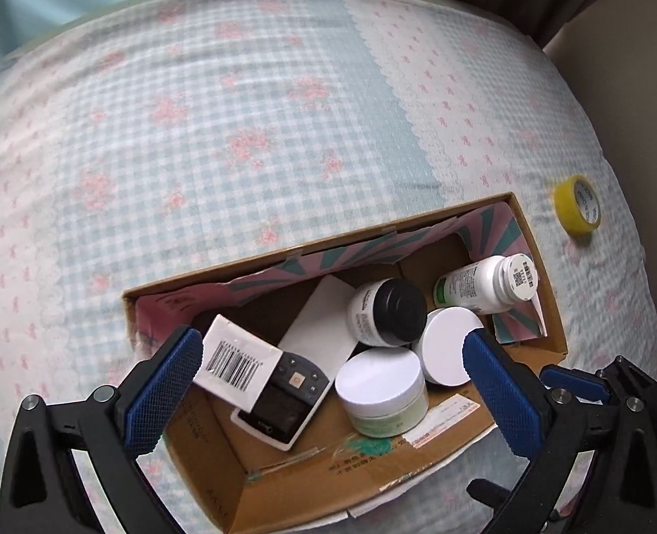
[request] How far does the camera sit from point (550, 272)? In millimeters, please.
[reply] Approximately 357mm.
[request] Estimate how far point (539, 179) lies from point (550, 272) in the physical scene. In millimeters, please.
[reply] I get 147mm.
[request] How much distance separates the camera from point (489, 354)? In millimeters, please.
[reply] Around 89mm.
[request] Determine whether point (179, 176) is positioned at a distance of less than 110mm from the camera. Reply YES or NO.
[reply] NO
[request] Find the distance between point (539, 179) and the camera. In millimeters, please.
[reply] Roughly 386mm.
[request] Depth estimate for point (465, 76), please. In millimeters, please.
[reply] Estimated at 401mm.
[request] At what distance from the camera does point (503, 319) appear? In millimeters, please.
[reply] 285mm.
